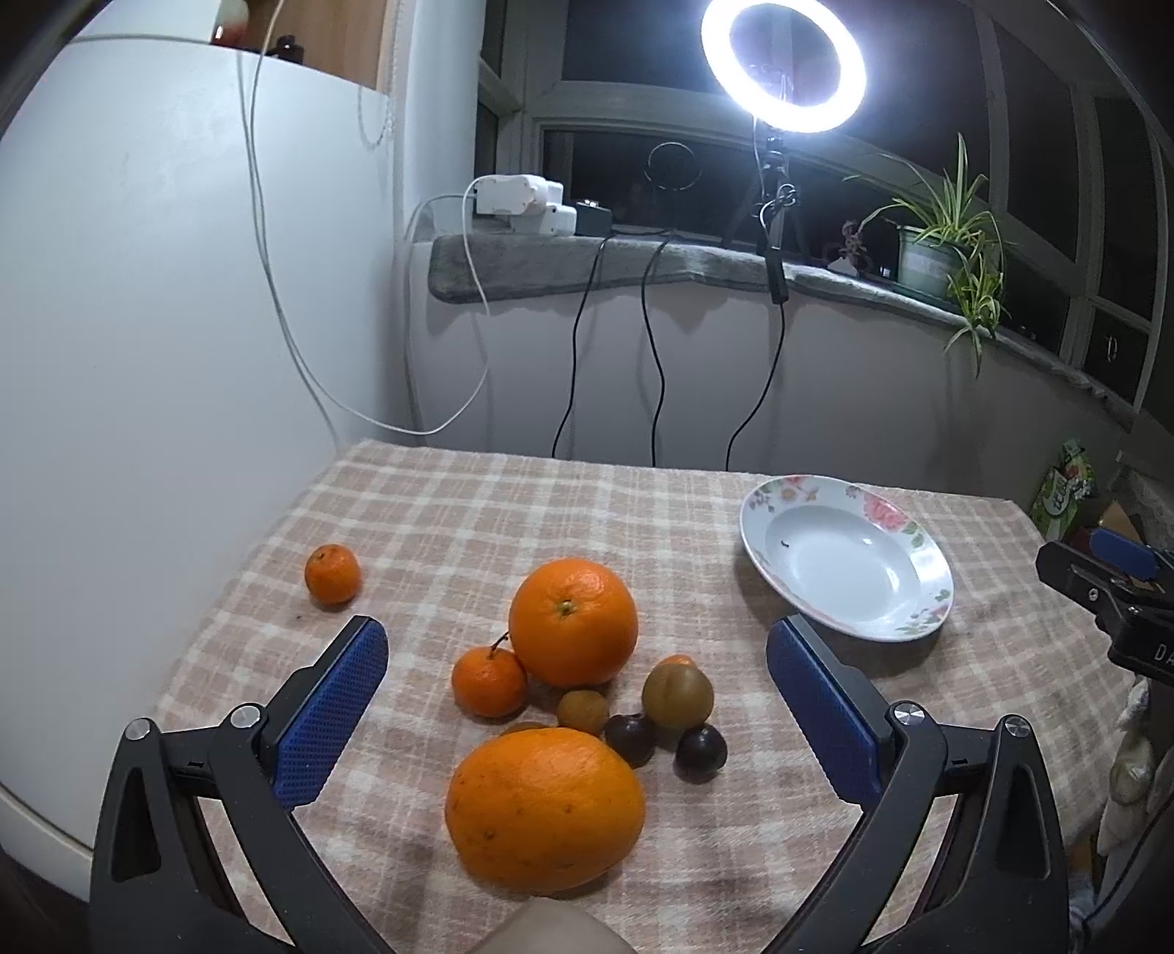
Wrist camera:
Query: How wide is the large orange @ (572, 614) from the gripper's point of view? Don't use digits.
Result: Sixty millimetres.
Query: which is deeper the white flowered plate @ (837, 551) or the potted plant @ (935, 260)
Result: The potted plant.
